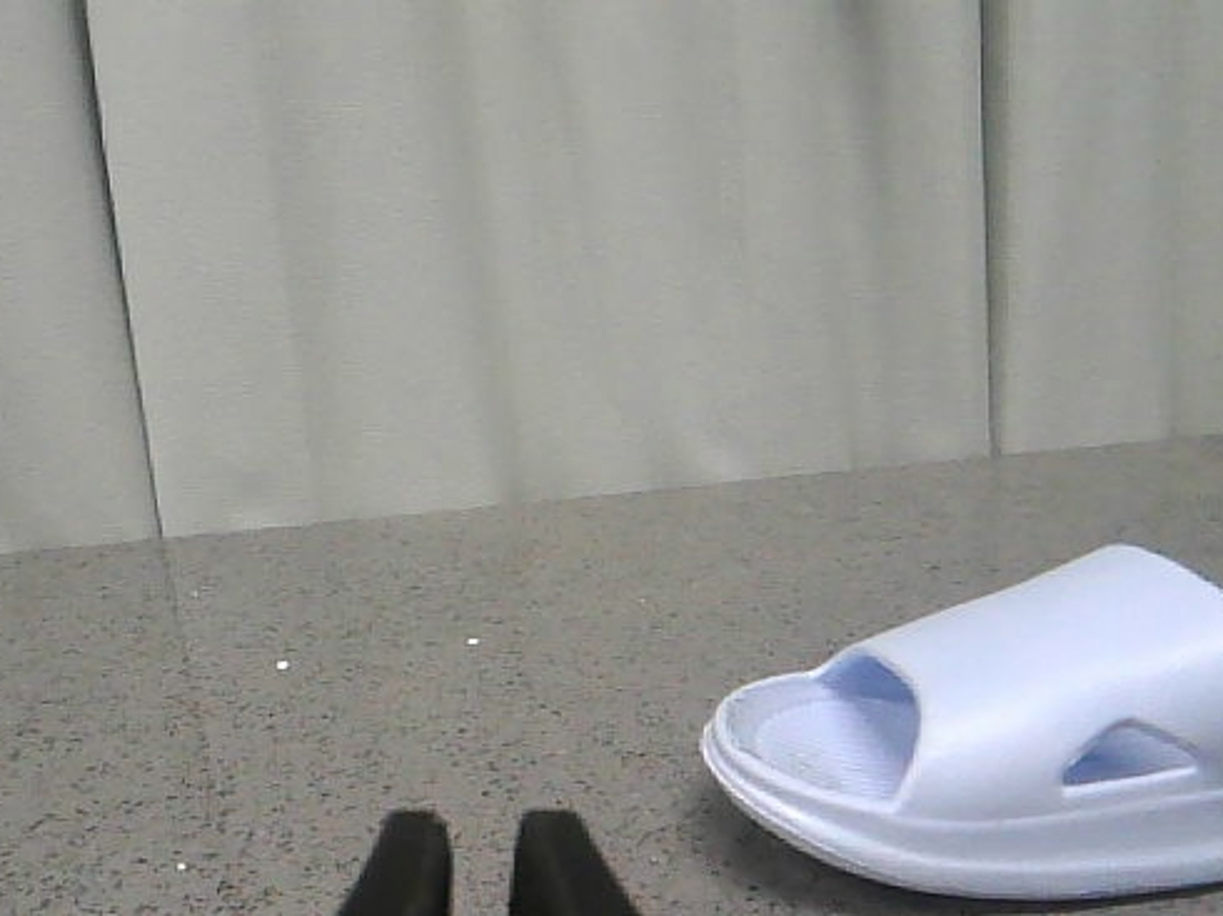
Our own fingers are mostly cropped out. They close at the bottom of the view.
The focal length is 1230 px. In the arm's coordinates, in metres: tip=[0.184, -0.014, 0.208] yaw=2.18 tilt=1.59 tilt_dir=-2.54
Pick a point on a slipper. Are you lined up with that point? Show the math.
Slipper: at (1029, 750)
Going straight down, the gripper lands: below the picture
Gap right in the picture ≈ 0.119 m
Gap up in the picture ≈ 0.145 m
Picture right, in the arm's axes = (cos(yaw), sin(yaw)) = (cos(2.18), sin(2.18)) = (-0.572, 0.820)
Picture up, in the arm's axes = (-sin(yaw), cos(yaw)) = (-0.820, -0.572)
Move = gap right * picture right + gap up * picture up = 0.119 * (-0.572, 0.820) + 0.145 * (-0.820, -0.572) = (-0.187, 0.015) m
New position = tip + move = (0.184, -0.014) + (-0.187, 0.015) = (-0.003, 0.001) m
Distance to move = sqrt((-0.187)^2 + 0.015^2) = 0.188 m
Lined up (within 0.02 m)? 0.188 >= 0.02, so no
